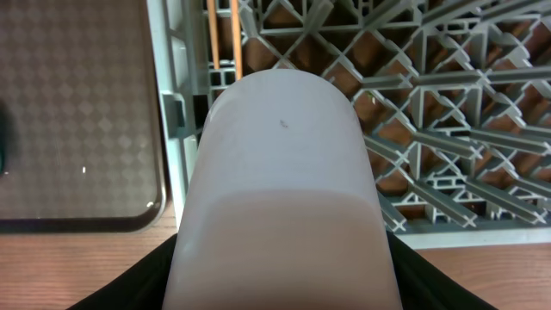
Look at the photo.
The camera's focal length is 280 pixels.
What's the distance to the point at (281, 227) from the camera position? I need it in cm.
6.3 cm

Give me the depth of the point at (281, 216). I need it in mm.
64 mm

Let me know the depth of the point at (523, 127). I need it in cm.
27.1 cm

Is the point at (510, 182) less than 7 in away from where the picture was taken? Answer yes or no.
No

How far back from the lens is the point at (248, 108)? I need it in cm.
9.1 cm

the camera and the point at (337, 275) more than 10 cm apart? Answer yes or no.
No

